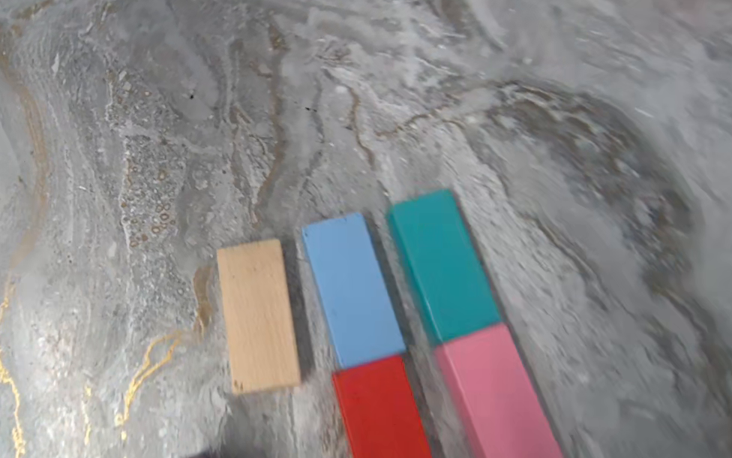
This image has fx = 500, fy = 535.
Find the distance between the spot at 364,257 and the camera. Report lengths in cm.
22.3
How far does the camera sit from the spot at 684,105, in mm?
291
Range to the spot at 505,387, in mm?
216
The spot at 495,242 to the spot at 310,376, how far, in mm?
105
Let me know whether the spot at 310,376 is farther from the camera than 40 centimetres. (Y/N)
N
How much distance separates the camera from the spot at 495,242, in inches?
9.9
